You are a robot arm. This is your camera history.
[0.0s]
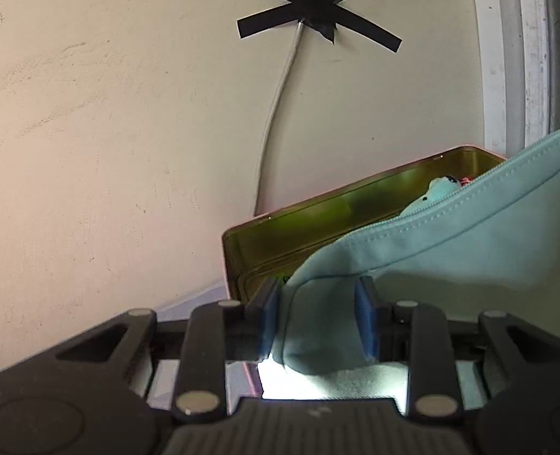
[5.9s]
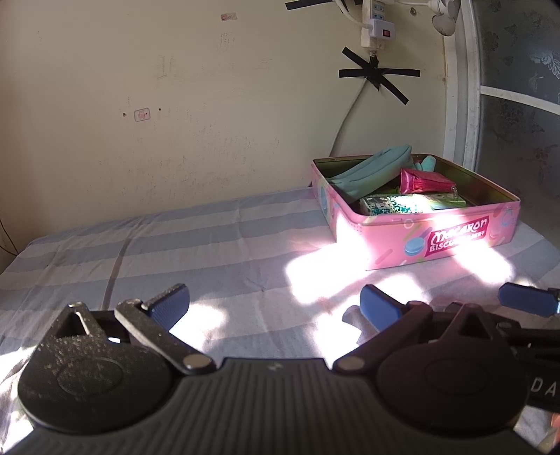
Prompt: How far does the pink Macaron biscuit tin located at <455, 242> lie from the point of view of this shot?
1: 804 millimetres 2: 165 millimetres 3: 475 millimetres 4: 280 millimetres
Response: 4

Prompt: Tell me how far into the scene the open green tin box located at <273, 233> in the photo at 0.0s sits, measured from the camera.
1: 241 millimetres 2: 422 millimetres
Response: 2

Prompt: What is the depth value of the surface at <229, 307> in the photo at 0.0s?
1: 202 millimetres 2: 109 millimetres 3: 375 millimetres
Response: 2

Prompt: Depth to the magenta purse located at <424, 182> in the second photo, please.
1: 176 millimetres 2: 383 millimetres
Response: 2

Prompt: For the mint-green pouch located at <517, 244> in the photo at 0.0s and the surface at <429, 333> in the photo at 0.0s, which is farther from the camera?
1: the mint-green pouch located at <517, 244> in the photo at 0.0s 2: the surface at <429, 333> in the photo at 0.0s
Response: 1

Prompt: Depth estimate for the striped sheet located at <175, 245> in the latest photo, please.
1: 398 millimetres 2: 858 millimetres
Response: 1

